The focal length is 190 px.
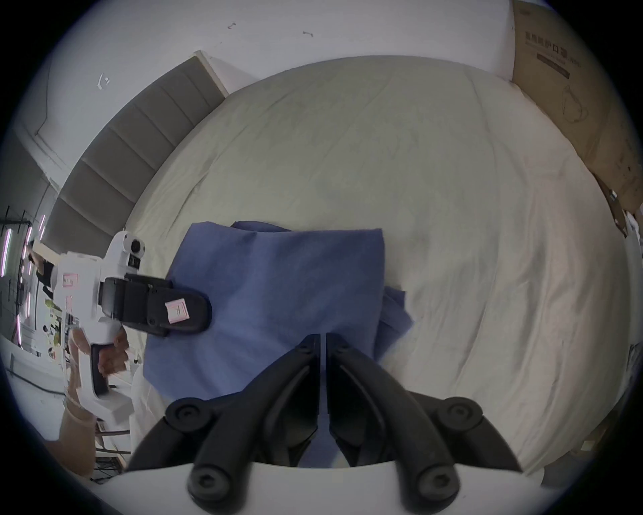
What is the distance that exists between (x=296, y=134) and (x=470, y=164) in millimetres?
268

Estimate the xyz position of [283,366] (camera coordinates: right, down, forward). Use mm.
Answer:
(-17, 47, 73)

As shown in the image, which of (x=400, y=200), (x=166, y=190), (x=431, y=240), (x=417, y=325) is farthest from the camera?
(x=166, y=190)

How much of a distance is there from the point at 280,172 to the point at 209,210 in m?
0.13

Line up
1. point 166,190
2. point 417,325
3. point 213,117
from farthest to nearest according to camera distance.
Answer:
point 213,117 → point 166,190 → point 417,325

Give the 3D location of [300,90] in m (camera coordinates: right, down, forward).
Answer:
(-0.056, -0.455, 0.385)

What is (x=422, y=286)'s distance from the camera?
14.3 cm

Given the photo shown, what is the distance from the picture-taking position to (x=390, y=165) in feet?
0.65

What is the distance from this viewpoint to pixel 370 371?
0.07m

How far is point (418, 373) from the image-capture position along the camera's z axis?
0.12 metres

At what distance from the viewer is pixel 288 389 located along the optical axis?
6.1cm

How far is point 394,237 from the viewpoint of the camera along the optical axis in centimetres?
16.5

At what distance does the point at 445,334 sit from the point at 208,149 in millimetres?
582

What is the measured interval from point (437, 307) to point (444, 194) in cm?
11.8

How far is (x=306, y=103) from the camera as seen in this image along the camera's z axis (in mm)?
330

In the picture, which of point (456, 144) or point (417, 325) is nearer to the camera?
point (417, 325)

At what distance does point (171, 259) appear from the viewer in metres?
0.25

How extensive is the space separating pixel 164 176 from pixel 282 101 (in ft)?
1.46

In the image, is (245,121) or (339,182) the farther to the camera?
(245,121)

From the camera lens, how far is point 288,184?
23.0 cm

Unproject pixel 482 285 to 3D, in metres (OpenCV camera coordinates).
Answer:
(0.141, 0.024, 0.126)

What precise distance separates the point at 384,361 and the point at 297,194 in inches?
7.69
